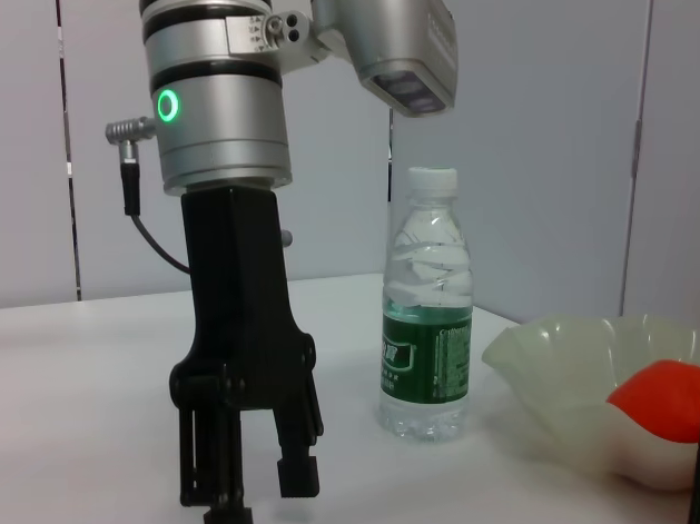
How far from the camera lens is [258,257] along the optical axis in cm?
29.1

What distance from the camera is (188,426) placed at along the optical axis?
28.6 centimetres

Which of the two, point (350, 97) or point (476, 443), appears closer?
point (476, 443)

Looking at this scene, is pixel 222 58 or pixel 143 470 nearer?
pixel 222 58

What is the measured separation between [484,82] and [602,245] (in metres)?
0.234

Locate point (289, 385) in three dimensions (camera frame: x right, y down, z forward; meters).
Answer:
(-0.027, 0.055, 0.298)

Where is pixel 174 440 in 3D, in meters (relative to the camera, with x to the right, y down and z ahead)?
(-0.115, 0.117, 0.446)

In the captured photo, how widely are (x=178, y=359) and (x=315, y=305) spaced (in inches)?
8.64

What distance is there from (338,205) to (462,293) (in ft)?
1.639

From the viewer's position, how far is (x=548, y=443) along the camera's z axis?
1.470 ft

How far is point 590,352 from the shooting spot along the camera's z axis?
1.695 feet

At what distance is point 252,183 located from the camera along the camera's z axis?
0.960ft

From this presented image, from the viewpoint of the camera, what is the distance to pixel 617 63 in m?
0.576

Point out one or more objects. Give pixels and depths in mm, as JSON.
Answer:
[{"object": "bottle", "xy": [429, 328], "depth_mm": 420}, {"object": "fruit plate", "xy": [552, 362], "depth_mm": 506}]

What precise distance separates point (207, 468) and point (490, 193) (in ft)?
1.744

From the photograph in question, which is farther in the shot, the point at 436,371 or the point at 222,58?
the point at 436,371

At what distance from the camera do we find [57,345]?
627 mm

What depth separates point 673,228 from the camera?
54.1 centimetres
